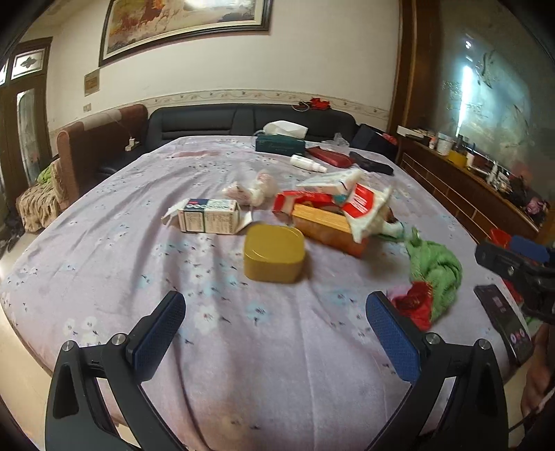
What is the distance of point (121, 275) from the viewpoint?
192 mm

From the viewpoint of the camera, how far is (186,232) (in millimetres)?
271

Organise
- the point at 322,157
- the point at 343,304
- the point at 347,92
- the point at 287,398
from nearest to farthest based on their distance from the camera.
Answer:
the point at 287,398
the point at 343,304
the point at 322,157
the point at 347,92

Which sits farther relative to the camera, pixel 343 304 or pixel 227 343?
pixel 343 304

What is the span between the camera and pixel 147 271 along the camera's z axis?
0.668ft

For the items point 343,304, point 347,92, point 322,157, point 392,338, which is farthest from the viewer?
point 347,92

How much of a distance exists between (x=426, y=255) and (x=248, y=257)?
20.4cm

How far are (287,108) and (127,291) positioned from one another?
1694mm

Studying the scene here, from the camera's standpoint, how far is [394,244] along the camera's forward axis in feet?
0.966

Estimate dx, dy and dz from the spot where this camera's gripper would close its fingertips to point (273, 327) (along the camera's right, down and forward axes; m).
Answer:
(-0.002, 0.051, 0.045)

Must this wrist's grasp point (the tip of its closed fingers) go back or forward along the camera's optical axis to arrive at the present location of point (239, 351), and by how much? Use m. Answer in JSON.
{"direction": "forward", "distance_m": 0.020}

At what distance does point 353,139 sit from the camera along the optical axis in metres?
1.430

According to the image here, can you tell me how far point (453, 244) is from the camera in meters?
0.308

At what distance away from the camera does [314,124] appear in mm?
1489

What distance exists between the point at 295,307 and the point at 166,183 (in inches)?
14.38

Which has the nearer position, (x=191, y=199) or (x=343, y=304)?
(x=343, y=304)

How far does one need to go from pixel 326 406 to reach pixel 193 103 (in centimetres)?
213.0

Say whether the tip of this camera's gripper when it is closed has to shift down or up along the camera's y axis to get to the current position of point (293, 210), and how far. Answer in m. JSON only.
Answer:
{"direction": "up", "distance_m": 0.063}

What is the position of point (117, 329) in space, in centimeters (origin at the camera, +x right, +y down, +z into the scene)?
(-14.5, 9.0, 13.9)

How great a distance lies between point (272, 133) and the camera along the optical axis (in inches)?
23.63

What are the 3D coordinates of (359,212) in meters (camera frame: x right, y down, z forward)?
(0.093, -0.021, 0.226)

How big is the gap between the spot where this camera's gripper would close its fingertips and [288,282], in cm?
9.2

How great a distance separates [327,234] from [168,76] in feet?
7.055

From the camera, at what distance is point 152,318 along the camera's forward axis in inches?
3.00

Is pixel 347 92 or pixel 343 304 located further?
pixel 347 92

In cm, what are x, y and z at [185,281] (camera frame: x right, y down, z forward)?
(-9.5, 5.2, 20.3)

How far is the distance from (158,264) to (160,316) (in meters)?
0.154
